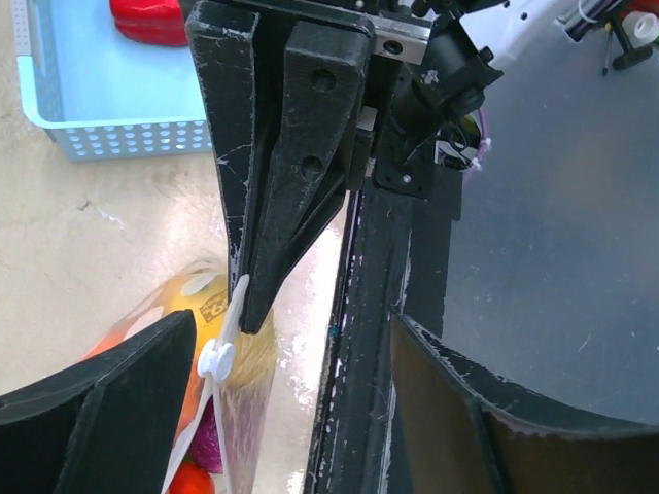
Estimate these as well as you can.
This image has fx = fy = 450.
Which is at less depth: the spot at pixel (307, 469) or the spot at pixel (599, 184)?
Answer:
the spot at pixel (307, 469)
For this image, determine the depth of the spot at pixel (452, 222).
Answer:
Roughly 52.4 centimeters from the viewpoint.
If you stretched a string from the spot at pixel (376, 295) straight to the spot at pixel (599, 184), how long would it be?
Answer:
Close to 37.9 centimeters.
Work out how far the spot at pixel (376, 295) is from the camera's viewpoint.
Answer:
47.1 centimeters from the camera.
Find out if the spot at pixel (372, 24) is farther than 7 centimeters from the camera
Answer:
yes
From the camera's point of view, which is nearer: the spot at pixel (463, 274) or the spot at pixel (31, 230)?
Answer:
The spot at pixel (31, 230) is the nearer one.
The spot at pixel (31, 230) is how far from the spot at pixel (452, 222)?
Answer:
43.4 centimeters or so.
